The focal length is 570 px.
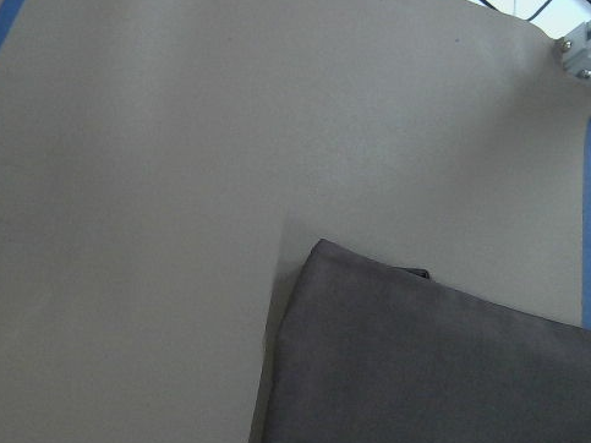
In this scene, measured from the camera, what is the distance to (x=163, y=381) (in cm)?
27.9

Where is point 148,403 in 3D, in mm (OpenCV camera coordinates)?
(-71, 89, 273)

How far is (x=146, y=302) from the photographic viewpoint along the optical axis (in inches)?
11.31

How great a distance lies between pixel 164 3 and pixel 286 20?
81mm

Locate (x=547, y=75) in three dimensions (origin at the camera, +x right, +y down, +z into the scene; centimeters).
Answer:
(19.2, -11.2, 44.8)

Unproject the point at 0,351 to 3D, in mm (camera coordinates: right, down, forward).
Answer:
(-137, 61, 256)

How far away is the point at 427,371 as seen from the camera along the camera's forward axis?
1.088 ft

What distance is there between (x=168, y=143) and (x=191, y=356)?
0.119m

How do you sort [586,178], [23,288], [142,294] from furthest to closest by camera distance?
[586,178]
[142,294]
[23,288]

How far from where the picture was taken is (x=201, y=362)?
28.8 cm

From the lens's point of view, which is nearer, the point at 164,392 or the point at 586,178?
the point at 164,392

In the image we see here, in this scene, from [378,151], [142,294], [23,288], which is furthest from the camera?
[378,151]

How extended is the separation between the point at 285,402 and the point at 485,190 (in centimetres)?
20.1

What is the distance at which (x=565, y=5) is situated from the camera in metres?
0.656

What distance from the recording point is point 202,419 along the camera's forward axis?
28.0 centimetres

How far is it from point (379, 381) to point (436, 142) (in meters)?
0.166

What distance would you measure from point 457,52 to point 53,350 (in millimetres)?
337

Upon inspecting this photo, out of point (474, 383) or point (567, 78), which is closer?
point (474, 383)

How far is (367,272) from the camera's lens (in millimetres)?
335

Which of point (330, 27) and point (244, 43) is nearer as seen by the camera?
point (244, 43)

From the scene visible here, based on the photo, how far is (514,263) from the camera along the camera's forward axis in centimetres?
38.2

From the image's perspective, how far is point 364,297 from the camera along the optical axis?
32.9 centimetres

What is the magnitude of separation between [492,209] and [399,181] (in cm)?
7.0
